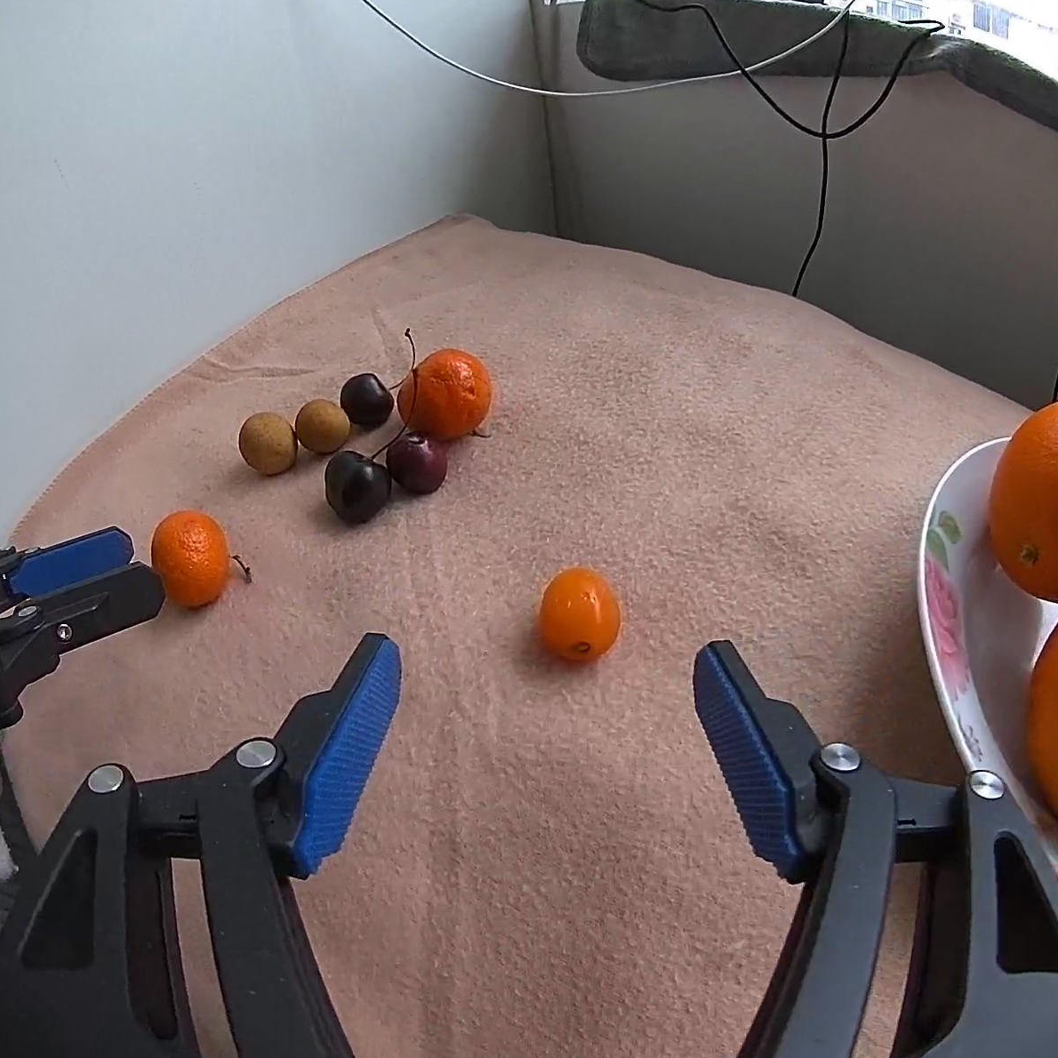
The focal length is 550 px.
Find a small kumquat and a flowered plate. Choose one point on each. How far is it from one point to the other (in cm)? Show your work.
Small kumquat: pixel (578, 613), depth ≈ 15.1 cm
Flowered plate: pixel (951, 620), depth ≈ 12.6 cm
Gap in the image plane ≈ 11.1 cm
Depth gap = 15.1 - 12.6 = 2.5 cm
Straight-line distance = √(gap in the image plane² + depth gap²) = √(11.1² + 2.5²) = 11.4 cm
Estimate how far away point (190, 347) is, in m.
0.29
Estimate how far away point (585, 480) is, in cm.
20.7
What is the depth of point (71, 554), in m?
0.16
